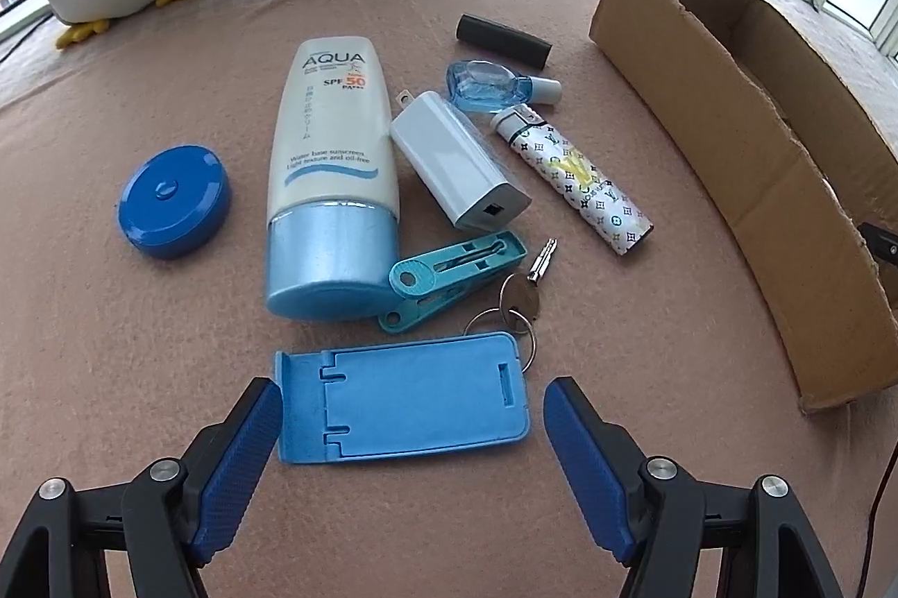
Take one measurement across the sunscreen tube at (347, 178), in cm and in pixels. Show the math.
Real span: about 4.3 cm
Edge pixels: (269, 178), (395, 178)
Apparent span = 395 - 269 = 126 px
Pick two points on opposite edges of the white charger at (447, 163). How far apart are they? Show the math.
Real span: about 2.4 cm
Edge pixels: (424, 182), (482, 137)
Apparent span = sqrt((482 - 424)^2 + (182 - 137)^2) = 73 px
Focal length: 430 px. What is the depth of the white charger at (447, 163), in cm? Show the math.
Distance from the camera = focal length * real span / apparent span = 430 * 2.4 / 73 = 14.1 cm
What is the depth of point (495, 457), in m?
0.123
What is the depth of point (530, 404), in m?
0.130
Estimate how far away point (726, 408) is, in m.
0.129
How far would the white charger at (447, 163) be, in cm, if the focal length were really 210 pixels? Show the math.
Distance from the camera = focal length * real span / apparent span = 210 * 2.4 / 73 = 6.9 cm
